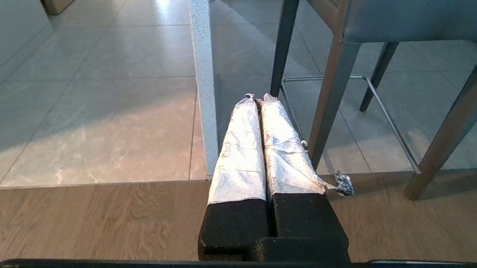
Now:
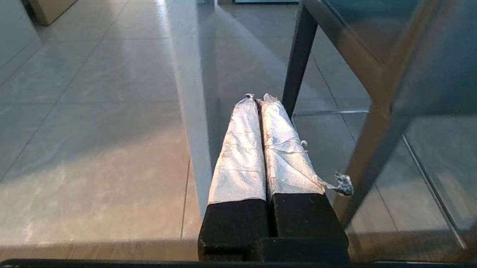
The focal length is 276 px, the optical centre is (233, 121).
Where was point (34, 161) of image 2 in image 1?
[57, 124]
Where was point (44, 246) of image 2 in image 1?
[73, 186]
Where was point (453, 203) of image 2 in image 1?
[419, 152]
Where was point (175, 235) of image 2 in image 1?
[184, 177]
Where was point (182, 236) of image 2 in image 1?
[189, 178]
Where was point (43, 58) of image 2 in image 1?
[56, 42]
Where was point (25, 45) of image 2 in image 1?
[39, 31]
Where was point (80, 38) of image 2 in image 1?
[89, 26]
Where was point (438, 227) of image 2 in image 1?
[405, 169]
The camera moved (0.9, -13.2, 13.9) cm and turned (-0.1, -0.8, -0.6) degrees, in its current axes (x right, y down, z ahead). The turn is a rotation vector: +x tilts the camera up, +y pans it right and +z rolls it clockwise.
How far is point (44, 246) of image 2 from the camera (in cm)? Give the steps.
Match in image 1: (73, 186)
Lens distortion: small
Without the rotation = (73, 186) rotated by (0.1, 0.8, 0.6) degrees = (78, 183)
Parallax in y = 183 - 246 = -63 px
Pixels from centre = 183 - 121 = 62 px
Depth = (focal length · move down - pixels from centre · move ahead) / parallax = (276 · (-13.2) - 62 · 13.9) / (-63) = (-3643.2 - 861.8) / (-63) = -4505 / (-63) = 71.5 cm
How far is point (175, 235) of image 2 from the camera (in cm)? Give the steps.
Match in image 1: (184, 177)
Lens distortion: small
Without the rotation = (184, 177) rotated by (0.1, 0.8, 0.6) degrees = (187, 176)
Parallax in y = 176 - 235 = -59 px
Pixels from centre = 176 - 121 = 55 px
Depth = (focal length · move down - pixels from centre · move ahead) / parallax = (276 · (-13.2) - 55 · 13.9) / (-59) = (-3643.2 - 764.5) / (-59) = -4407.7 / (-59) = 74.7 cm
